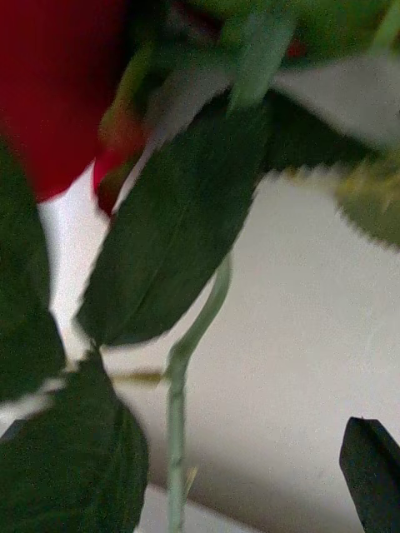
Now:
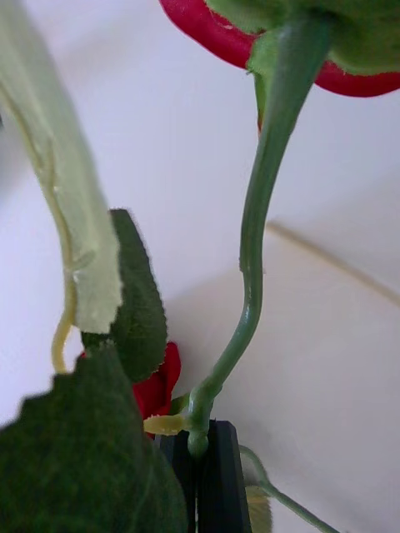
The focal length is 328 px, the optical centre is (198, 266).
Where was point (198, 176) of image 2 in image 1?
out of view
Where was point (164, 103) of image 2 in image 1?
out of view
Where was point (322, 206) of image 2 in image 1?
out of view
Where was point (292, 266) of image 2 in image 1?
out of view
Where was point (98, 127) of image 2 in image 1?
out of view
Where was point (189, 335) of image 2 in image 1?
out of view
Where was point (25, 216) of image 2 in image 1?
out of view
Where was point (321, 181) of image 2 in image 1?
out of view
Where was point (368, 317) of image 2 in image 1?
out of view
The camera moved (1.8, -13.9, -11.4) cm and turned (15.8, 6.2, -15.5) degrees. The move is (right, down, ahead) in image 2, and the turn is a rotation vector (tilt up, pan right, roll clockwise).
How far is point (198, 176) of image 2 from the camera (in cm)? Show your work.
Match in image 1: out of view, so can't triangulate
Estimated depth: about 21.4 cm
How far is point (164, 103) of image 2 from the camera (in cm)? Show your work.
Match in image 1: out of view, so can't triangulate
Estimated depth: about 21.5 cm
